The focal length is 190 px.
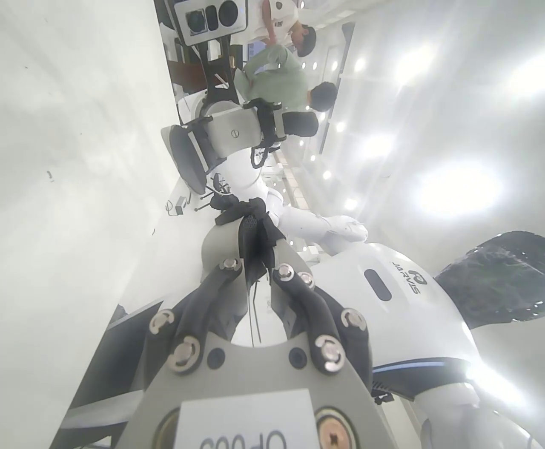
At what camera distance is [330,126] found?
5.385 meters

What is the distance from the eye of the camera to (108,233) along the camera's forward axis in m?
0.296

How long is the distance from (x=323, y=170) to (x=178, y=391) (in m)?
6.224

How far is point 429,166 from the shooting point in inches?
133.72

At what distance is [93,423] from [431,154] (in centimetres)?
472.0

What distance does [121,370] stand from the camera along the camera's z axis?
451mm

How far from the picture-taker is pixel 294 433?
44mm

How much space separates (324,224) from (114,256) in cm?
51.2

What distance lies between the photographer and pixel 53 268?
210 mm

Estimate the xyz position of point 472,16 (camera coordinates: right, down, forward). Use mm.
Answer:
(3011, -2954, 2715)

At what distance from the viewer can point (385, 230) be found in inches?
168.20

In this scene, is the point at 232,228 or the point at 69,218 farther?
the point at 69,218

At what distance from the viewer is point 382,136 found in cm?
408.0

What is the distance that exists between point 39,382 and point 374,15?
6.373m

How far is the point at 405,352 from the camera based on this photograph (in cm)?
31.8

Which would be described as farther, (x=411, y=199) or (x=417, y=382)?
(x=411, y=199)

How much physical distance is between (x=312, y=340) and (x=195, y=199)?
3.623 meters

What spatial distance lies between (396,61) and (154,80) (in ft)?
16.749

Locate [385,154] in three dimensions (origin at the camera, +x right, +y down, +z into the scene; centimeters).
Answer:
(263.9, -145.7, 404.6)

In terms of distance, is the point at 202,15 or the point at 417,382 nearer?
the point at 202,15

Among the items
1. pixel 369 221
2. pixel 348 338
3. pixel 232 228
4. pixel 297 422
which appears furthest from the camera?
pixel 369 221

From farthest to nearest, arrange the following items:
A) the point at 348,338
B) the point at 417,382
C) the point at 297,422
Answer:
the point at 417,382
the point at 348,338
the point at 297,422

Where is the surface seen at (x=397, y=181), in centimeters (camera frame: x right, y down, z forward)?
(278.3, -85.8, 391.7)
